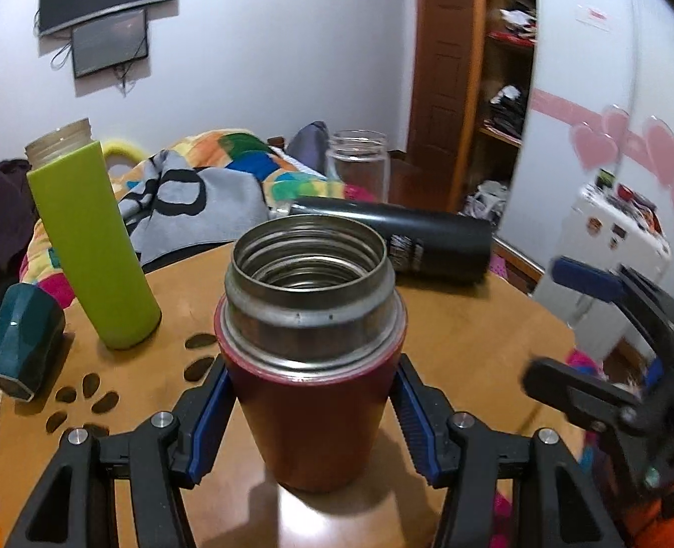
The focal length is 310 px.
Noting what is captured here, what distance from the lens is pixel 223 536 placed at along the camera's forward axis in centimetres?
10.8

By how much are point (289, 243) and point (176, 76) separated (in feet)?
5.659

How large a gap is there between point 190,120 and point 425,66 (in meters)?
1.764

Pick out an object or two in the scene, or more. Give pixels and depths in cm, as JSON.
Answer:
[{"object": "red cup", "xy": [309, 399], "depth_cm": 7.4}, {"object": "green bottle", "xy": [89, 244], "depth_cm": 15.9}, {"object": "table", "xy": [463, 339], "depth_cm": 23.0}, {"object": "black flask", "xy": [413, 249], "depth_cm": 25.9}]

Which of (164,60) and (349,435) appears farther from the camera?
(164,60)

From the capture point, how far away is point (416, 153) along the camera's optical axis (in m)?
2.394

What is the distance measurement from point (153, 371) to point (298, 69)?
6.410ft

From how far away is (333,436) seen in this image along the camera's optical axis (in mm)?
90

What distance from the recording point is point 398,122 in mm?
2339

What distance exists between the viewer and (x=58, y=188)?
0.128 metres

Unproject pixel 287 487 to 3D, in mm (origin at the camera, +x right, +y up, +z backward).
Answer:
(-25, -116, -136)

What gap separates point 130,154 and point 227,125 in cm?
58.9

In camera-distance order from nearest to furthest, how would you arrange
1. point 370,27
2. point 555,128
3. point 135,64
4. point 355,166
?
1. point 355,166
2. point 555,128
3. point 135,64
4. point 370,27

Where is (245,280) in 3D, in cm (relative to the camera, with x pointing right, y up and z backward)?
(-2.2, -0.2, -7.3)

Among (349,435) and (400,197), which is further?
(400,197)

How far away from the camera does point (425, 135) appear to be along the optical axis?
2.240 meters

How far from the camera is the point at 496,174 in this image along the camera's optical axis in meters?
1.637

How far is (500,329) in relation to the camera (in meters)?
0.238
